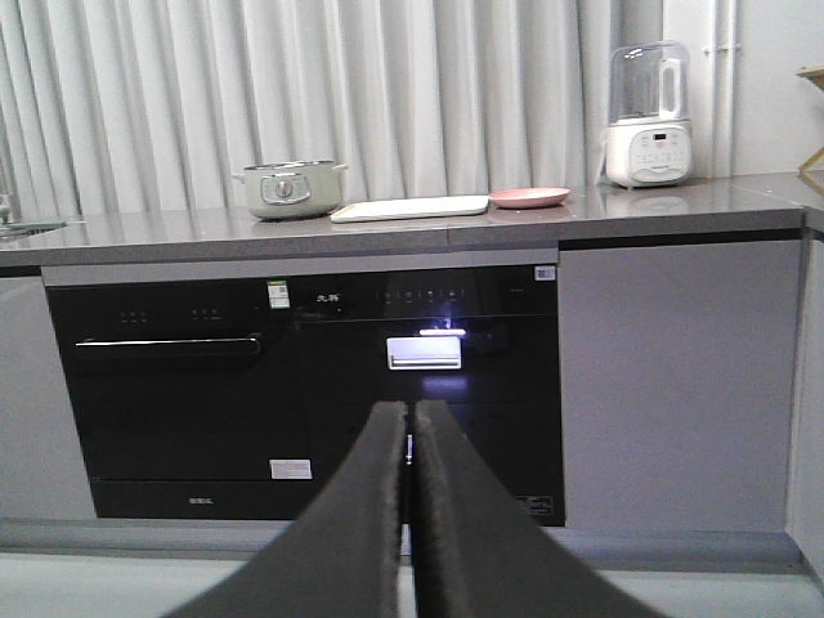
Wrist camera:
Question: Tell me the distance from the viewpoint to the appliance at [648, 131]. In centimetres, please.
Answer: ~163.9 centimetres

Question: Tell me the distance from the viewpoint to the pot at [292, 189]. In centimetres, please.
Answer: ~159.4 centimetres

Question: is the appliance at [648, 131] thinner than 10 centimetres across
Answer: no

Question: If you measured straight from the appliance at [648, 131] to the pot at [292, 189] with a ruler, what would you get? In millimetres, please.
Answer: ~916 millimetres

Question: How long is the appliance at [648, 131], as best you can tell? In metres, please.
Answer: ~0.364 metres

